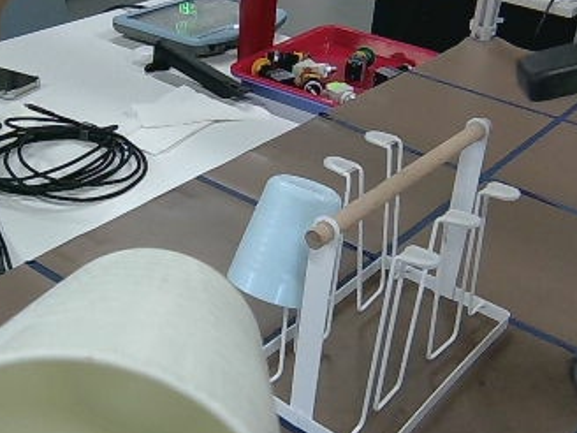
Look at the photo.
What is the distance between the camera and point (150, 43)? around 58.0 inches
between point (565, 71) and point (73, 190) which is further from camera point (73, 190)
Determine whether point (217, 213) is positioned at a distance of less than 20 inches from the camera. (yes/no) no
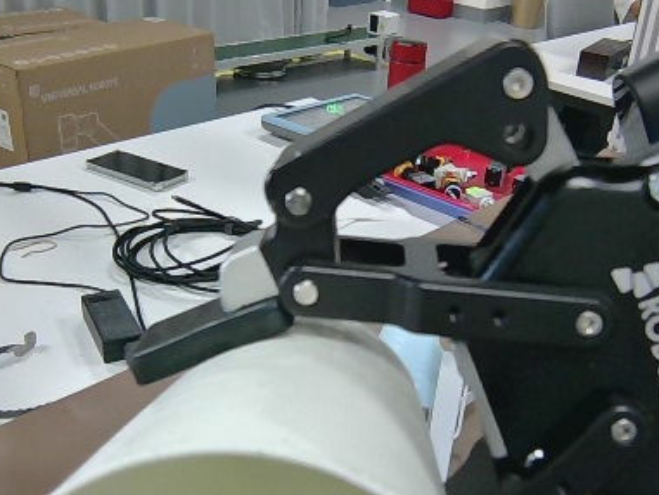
What is the distance between the camera and point (158, 243)? around 44.7 inches
between point (54, 134) and point (312, 134) which is further from camera point (54, 134)
Determine whether point (566, 471) is positioned at a distance of less than 10 inches from the camera. (yes/no) yes
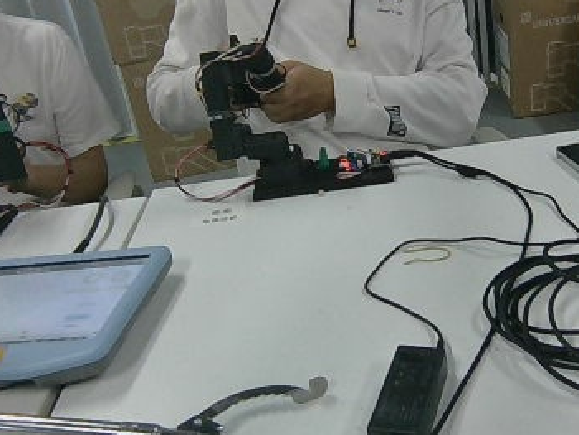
What is the distance between the camera and point (316, 368)? around 28.8 inches
between point (346, 35) and point (386, 156) which is further from camera point (346, 35)
Determine whether point (255, 113) is positioned at a distance of less than 100 inches from the camera. (yes/no) yes
